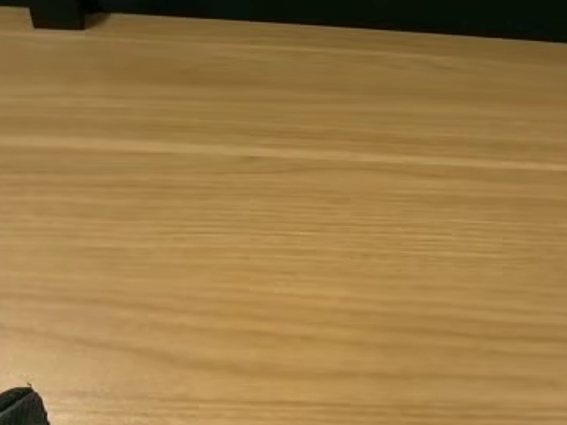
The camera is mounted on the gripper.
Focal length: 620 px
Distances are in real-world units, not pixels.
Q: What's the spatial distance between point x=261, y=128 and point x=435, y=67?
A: It's about 0.187 metres.
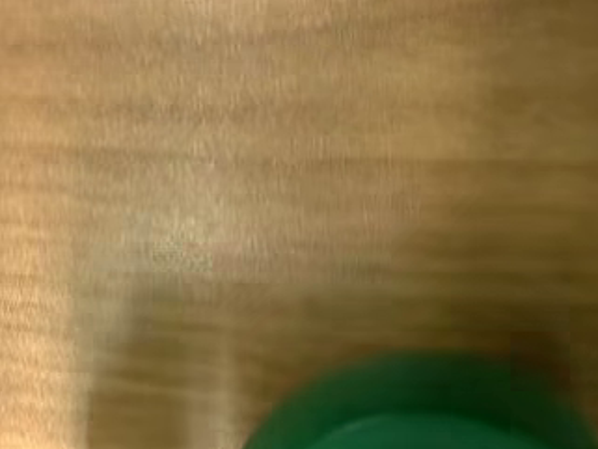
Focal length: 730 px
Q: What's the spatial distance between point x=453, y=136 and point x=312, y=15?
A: It's about 0.024 metres.
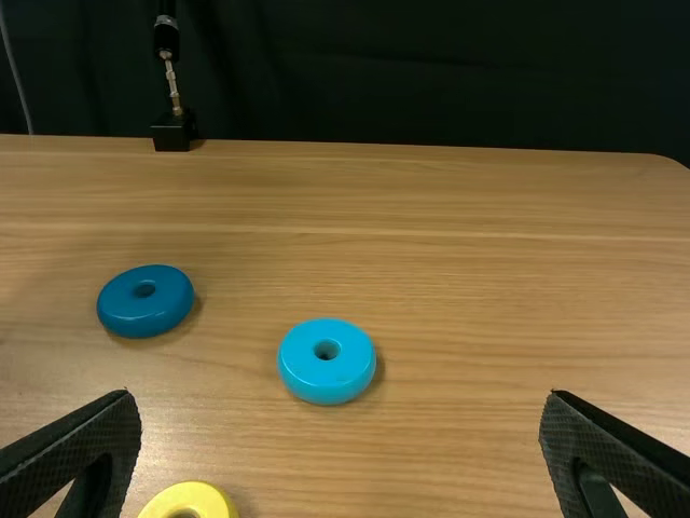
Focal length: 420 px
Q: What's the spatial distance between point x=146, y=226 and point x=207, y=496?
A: It's about 0.296 metres.
